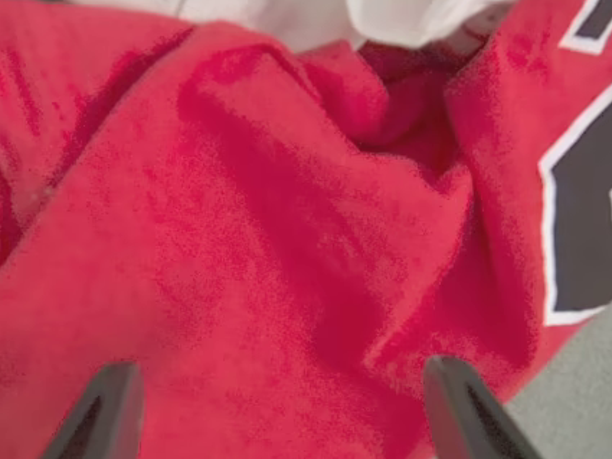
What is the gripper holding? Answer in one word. Nothing
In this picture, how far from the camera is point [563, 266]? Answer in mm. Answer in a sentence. Point [563, 266] sits about 163 mm away.
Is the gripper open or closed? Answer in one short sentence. The gripper is open.
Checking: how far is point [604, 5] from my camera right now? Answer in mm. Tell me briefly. Estimated at 167 mm.
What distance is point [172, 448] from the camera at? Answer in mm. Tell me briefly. Depth: 149 mm.
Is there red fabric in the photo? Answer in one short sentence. Yes, there is red fabric in the photo.
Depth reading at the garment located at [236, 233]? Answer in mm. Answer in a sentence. It's 153 mm away.
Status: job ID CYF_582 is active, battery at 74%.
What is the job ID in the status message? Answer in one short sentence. The job ID is CYF_582.
